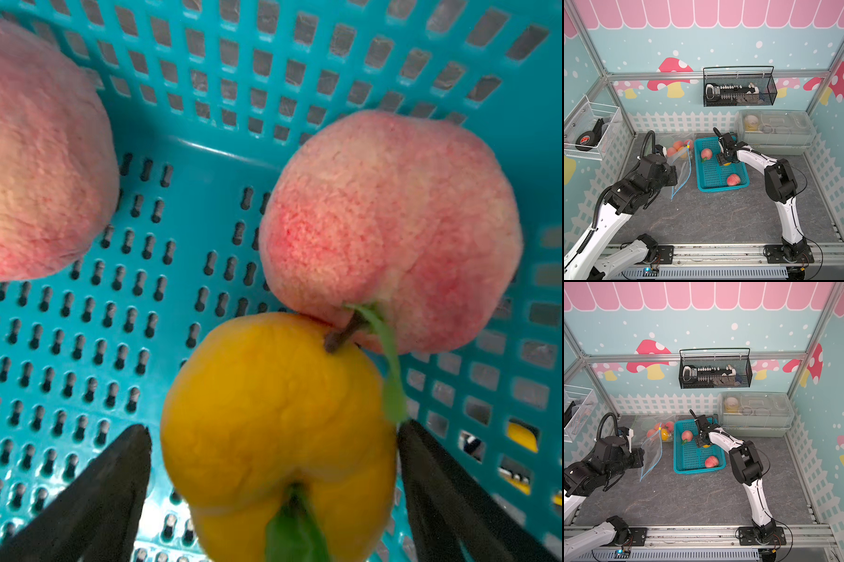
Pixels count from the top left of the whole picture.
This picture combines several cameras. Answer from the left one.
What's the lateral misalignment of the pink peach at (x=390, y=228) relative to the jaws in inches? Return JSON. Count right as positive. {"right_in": 1.1}
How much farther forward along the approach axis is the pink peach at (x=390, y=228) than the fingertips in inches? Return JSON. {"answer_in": 0.4}
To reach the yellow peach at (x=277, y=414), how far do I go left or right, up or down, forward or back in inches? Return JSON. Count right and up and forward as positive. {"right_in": 0.0, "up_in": 1.0, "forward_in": -0.3}
